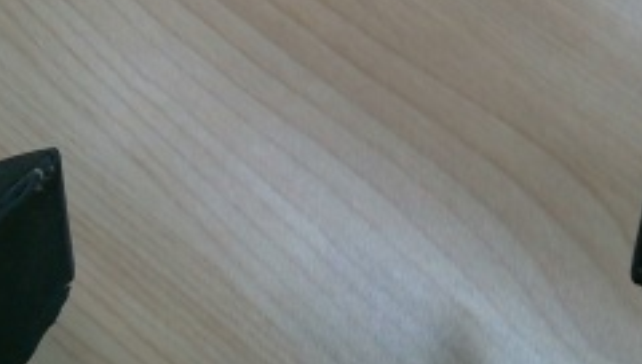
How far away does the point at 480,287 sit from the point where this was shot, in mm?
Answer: 150 millimeters
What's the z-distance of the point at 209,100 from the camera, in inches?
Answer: 6.6 inches
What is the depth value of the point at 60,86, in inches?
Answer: 6.5 inches
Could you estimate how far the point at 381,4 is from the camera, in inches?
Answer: 7.2 inches
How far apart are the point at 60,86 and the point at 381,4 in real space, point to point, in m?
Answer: 0.102 meters
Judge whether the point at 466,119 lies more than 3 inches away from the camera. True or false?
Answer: true
